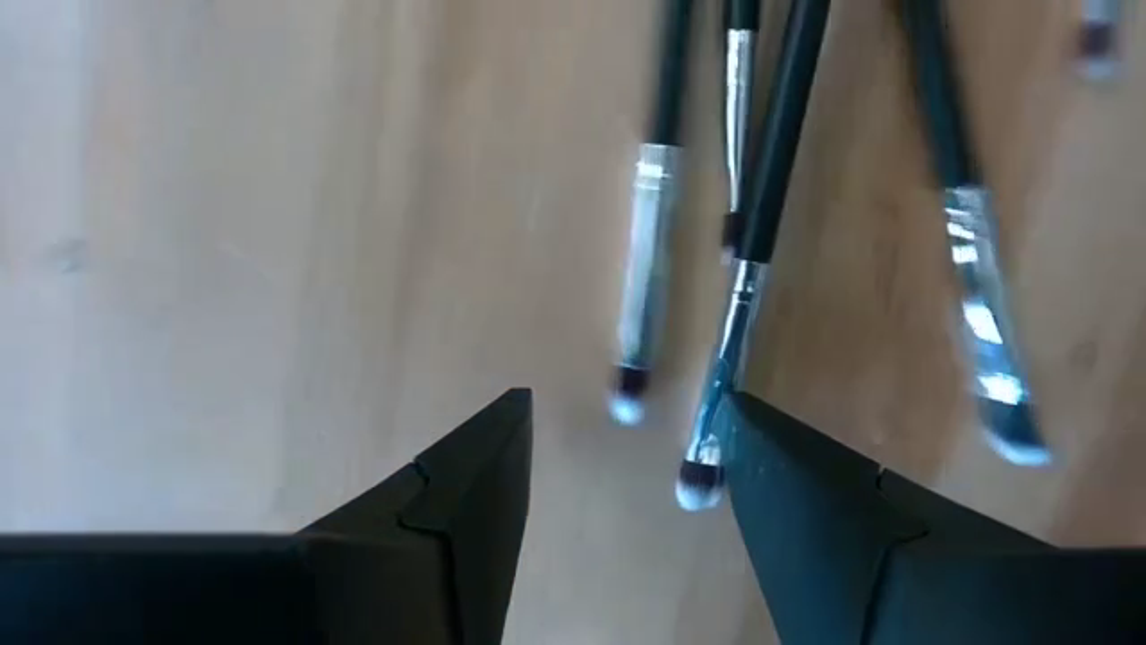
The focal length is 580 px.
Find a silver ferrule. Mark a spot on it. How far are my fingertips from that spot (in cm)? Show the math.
Where the fingertips would meet: at (630, 428), depth ≈ 11.0 cm
Silver ferrule: at (654, 185), depth ≈ 10.4 cm
Ahead = object depth − fingertip depth = 10.4 − 11.0 = -0.6 cm
Right of the fingertips ≈ 0.4 cm
Down from the fingertips ≈ -4.4 cm
Straight-line distance = √(ahead² + right² + down²) = √((-0.6)² + 0.4² + (-4.4)²) = 4.5 cm
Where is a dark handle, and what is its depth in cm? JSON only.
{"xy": [794, 77], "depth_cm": 9.8}
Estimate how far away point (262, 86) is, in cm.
10.5
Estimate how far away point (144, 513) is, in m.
0.121
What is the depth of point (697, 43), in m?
0.100
